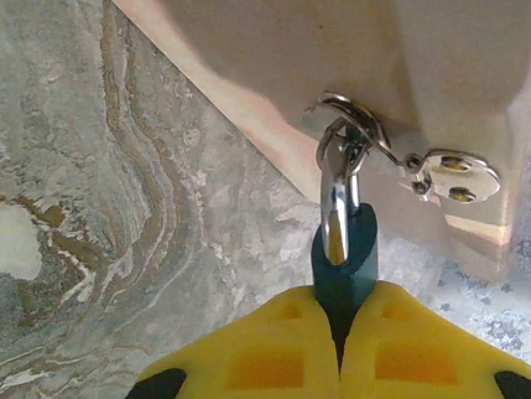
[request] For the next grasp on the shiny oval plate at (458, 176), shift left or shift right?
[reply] right
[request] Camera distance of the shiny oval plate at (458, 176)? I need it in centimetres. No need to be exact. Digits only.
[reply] 10
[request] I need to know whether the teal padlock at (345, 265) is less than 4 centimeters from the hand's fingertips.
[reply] yes
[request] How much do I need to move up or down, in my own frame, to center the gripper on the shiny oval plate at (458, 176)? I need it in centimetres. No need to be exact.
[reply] up: 2
